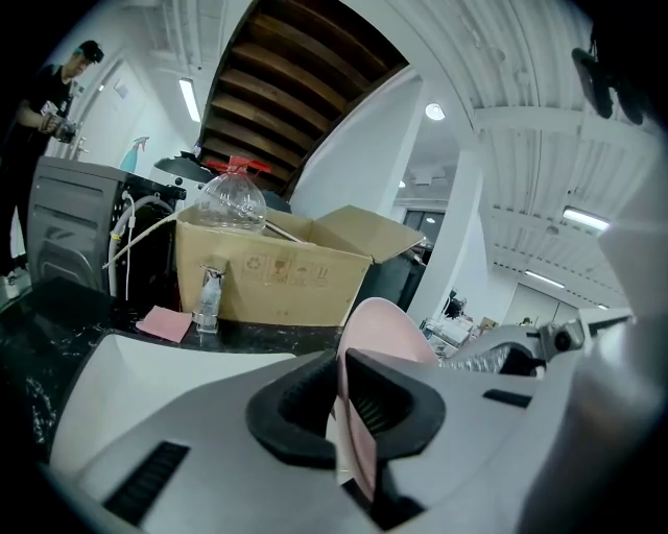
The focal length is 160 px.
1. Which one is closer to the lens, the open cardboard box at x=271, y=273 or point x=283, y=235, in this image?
Pretty sure it's the open cardboard box at x=271, y=273.
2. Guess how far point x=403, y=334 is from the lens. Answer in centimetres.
About 17 cm from the camera.
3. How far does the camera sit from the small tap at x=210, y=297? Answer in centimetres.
The depth is 27 cm.
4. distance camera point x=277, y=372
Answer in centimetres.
That's 7 cm.
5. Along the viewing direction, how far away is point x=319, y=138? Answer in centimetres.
I'd say 138 cm.
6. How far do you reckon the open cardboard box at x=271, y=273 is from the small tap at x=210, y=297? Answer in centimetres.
15 cm or so.
